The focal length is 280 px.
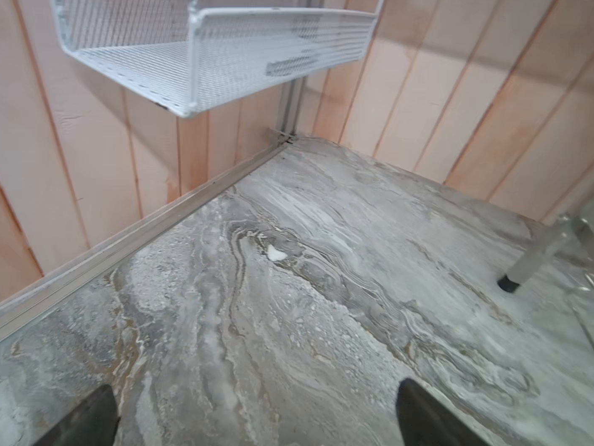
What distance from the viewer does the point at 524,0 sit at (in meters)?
0.401

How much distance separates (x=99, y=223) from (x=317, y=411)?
0.874ft

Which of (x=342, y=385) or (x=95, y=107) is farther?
(x=95, y=107)

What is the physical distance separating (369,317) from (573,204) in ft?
1.285

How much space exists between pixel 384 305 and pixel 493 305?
0.382 ft

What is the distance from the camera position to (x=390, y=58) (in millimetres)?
472

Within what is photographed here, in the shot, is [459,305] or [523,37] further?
[523,37]

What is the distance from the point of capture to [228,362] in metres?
0.190

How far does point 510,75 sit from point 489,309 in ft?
1.012

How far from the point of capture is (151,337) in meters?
0.188

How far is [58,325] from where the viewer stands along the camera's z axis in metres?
0.177

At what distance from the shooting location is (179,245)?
260mm

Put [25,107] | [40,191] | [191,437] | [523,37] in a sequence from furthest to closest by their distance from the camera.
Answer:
[523,37]
[40,191]
[25,107]
[191,437]

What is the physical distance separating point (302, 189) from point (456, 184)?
27.8 cm

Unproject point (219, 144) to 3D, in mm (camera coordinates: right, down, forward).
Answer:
(-118, -109, 415)

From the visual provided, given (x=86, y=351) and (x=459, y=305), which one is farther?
(x=459, y=305)

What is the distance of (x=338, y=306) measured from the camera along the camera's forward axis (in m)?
0.253

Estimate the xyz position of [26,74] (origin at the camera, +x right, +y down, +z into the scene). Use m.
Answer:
(-0.191, -0.099, 0.178)

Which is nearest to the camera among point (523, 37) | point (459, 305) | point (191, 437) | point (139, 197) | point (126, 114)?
point (191, 437)

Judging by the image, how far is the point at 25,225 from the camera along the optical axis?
0.687 feet

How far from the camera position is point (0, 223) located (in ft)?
0.632

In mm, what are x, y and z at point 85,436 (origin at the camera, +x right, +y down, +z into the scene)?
(-57, 54, 66)

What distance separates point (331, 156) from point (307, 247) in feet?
0.727
